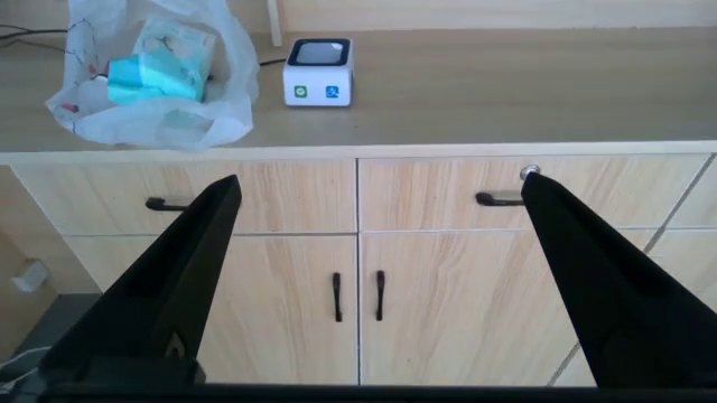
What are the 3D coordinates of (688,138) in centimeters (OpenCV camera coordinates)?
(39.6, -7.8, 42.7)

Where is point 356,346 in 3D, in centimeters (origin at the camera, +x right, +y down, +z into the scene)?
(0.3, 28.7, 72.8)

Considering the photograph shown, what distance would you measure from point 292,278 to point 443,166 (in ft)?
0.987

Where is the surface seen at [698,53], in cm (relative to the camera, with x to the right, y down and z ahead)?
(60.7, -26.6, 63.6)

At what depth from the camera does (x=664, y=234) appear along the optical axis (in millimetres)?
519

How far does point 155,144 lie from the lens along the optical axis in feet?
1.287

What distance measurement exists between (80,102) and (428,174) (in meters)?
0.449

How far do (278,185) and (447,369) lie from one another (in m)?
0.595

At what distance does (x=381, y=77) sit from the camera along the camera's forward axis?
560 mm

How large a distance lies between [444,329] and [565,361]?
0.988 feet

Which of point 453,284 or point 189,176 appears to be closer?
point 189,176

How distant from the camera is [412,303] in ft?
2.045

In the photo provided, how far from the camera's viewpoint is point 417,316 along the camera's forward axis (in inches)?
25.58

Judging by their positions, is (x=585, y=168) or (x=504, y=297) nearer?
(x=585, y=168)

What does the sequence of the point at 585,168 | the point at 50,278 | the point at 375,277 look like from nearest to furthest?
the point at 585,168
the point at 375,277
the point at 50,278

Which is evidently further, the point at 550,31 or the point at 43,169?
the point at 550,31

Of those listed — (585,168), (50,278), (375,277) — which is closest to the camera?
(585,168)

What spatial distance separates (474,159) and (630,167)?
0.629 feet

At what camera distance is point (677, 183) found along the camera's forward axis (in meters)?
0.453

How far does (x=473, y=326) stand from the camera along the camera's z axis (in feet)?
2.203

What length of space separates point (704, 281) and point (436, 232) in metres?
0.500

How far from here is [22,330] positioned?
127.6 centimetres

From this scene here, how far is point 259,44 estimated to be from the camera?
2.322 ft
